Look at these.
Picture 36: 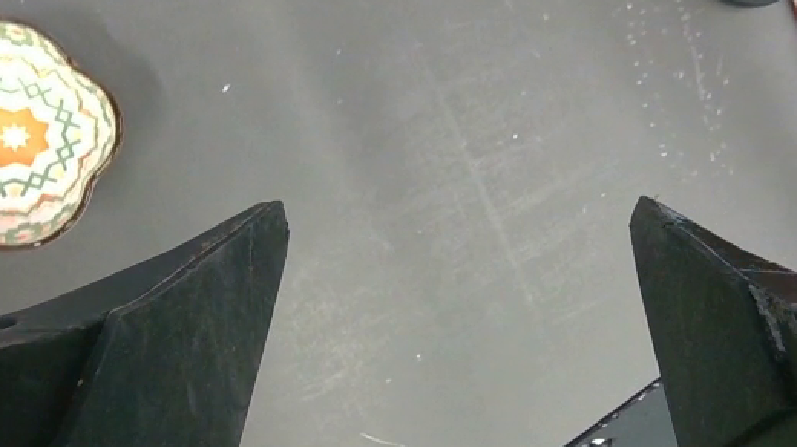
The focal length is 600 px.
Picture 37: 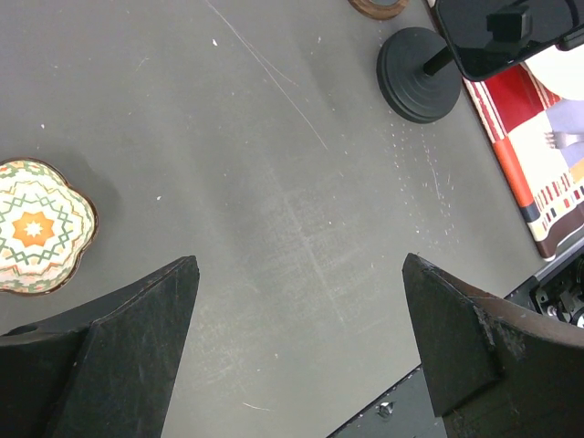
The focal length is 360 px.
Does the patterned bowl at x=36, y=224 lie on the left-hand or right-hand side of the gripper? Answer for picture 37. left
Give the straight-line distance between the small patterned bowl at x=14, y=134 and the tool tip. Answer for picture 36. 24.2 centimeters
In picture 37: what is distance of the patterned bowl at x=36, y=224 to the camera 27.8 centimeters
